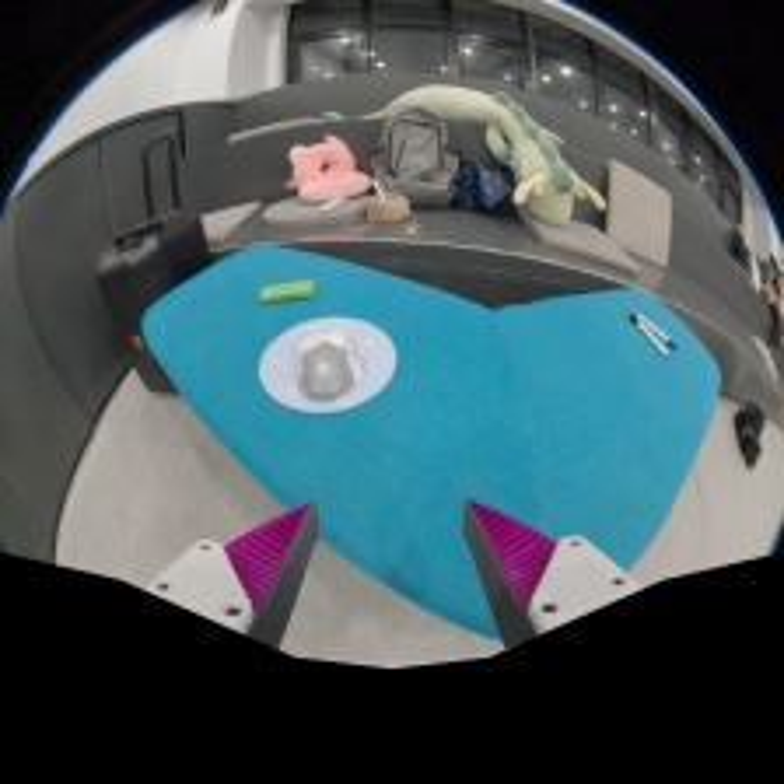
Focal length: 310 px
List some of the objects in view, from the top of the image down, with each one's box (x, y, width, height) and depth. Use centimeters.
- gray backpack: [371, 108, 87, 98], 90.3 cm
- pink plush pillow: [287, 136, 84, 67], 101.6 cm
- dark blue bag: [452, 161, 62, 49], 97.1 cm
- gray cushion: [262, 196, 102, 32], 92.0 cm
- gray cushion: [203, 203, 59, 42], 88.7 cm
- gray cushion: [518, 206, 122, 67], 88.2 cm
- green cylindrical object: [259, 280, 59, 24], 54.0 cm
- round mouse pad: [259, 315, 137, 98], 44.8 cm
- gray computer mouse: [301, 343, 53, 56], 37.1 cm

